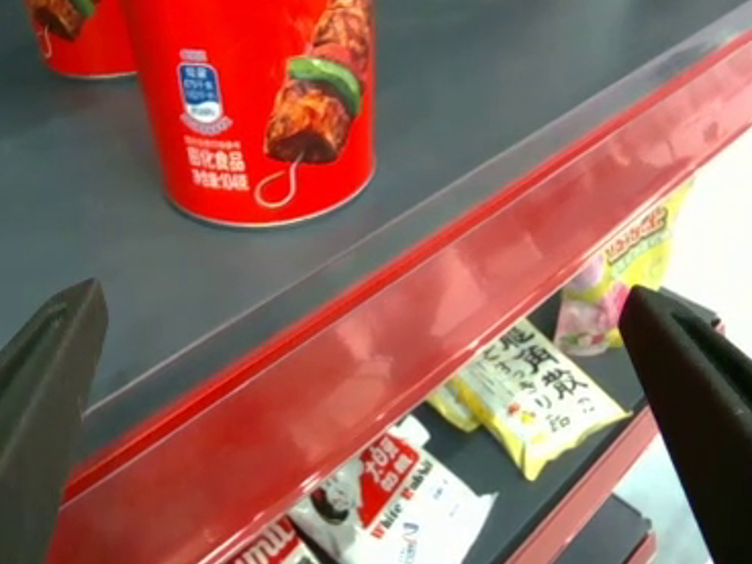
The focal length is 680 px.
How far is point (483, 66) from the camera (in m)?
0.266
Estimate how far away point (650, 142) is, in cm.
25.1
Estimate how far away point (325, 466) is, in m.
0.176
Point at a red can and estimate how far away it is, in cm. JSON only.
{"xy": [252, 25], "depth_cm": 15.5}
